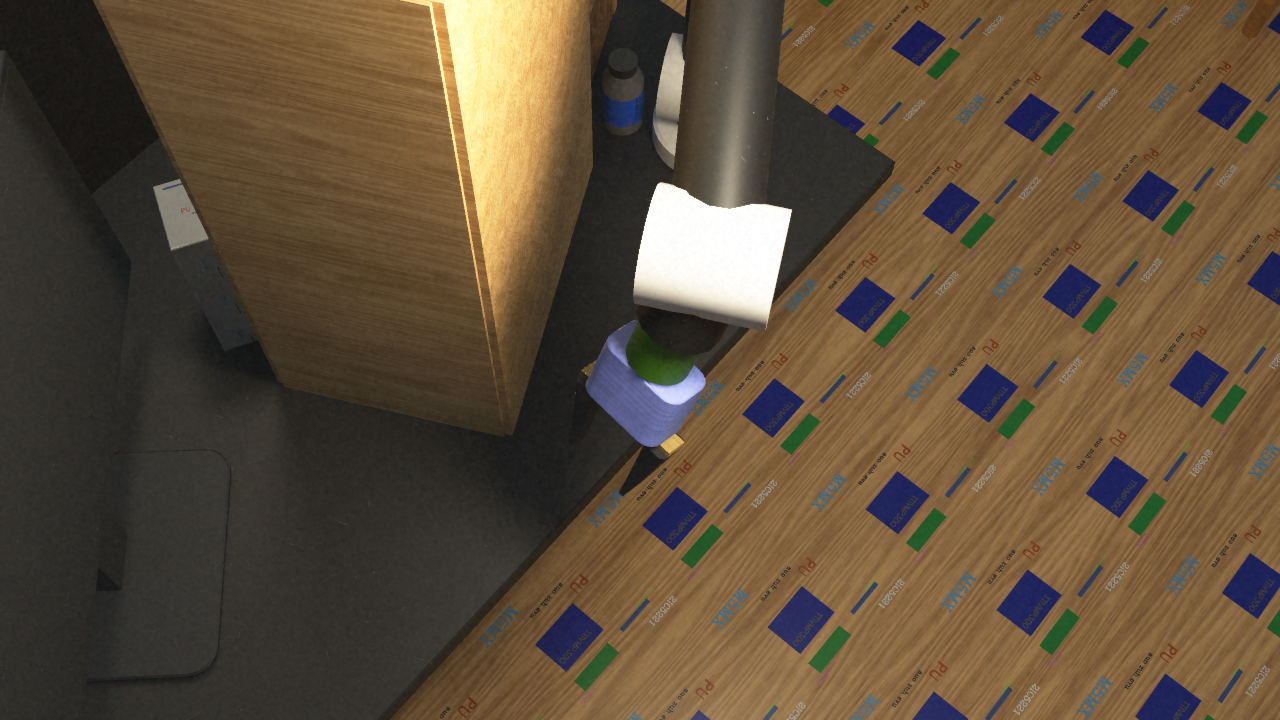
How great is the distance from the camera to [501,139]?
1.11 metres

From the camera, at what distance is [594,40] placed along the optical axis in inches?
62.13

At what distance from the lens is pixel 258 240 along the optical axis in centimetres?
119.8

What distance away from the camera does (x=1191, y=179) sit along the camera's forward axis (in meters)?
2.31

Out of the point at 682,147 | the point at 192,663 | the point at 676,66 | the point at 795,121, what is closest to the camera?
the point at 682,147

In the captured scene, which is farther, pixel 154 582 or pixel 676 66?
pixel 676 66

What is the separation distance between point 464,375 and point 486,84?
0.39 meters

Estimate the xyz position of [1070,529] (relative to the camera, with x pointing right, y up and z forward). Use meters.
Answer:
(0.593, -0.233, 2.066)

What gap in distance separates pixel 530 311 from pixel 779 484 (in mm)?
778

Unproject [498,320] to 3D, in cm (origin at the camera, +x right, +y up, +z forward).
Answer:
(-11.8, 3.3, 125.4)

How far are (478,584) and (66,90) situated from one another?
90.9 centimetres

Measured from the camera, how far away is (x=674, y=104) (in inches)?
59.13

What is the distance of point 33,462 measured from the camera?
1143mm

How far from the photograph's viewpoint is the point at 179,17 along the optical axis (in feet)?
3.09

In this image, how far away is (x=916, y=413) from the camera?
213.7 centimetres

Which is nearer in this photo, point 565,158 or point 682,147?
point 682,147

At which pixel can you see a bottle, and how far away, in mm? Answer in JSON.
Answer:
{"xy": [622, 93], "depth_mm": 1544}

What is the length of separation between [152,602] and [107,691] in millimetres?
86
